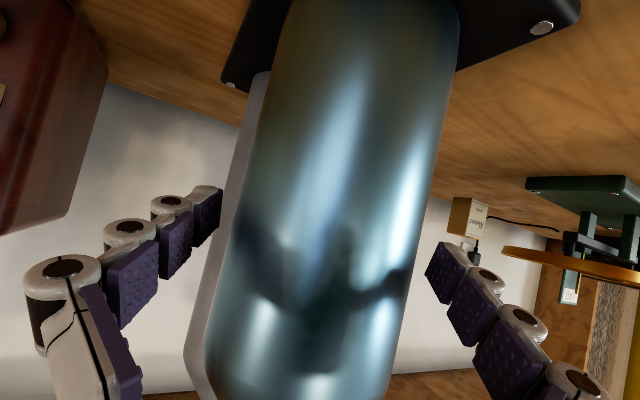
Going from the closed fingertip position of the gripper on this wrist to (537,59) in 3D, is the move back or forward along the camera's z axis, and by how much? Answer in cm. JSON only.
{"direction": "forward", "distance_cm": 2.2}

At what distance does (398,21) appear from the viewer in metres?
0.11

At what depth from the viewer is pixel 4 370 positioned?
38.0 cm

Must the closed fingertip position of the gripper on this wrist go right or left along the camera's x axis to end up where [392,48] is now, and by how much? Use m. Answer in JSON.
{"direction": "right", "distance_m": 0.025}

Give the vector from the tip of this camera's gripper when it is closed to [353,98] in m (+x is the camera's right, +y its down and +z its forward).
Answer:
(0.009, -0.058, -0.039)

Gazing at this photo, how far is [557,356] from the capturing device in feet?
3.12

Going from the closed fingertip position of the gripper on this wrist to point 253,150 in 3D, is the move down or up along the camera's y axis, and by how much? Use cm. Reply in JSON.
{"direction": "up", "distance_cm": 4.2}

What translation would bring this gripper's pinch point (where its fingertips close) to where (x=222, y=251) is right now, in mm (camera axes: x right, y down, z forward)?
(-86, 25, 80)

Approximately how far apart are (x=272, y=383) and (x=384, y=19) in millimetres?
149

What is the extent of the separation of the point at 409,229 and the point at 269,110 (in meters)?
0.08

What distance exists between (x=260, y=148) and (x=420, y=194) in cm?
7.6

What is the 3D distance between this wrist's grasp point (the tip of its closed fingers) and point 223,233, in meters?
0.12

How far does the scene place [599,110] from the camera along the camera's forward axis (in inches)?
8.11

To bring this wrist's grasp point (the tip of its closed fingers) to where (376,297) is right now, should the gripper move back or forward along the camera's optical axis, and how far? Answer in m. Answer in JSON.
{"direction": "back", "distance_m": 0.038}

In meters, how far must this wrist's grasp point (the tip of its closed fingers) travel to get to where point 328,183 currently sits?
0.05

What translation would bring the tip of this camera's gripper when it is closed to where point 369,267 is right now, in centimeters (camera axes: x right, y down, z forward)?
(1.5, 0.9, -4.0)

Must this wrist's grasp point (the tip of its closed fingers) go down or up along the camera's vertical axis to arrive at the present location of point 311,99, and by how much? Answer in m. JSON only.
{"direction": "up", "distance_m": 0.059}

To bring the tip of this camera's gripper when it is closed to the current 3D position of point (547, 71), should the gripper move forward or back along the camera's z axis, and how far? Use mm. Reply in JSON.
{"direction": "forward", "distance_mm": 30}

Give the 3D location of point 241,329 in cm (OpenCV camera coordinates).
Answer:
(-3.1, 5.2, 11.0)

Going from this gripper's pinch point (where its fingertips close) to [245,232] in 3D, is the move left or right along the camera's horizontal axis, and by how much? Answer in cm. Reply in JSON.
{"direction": "left", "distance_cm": 3.7}
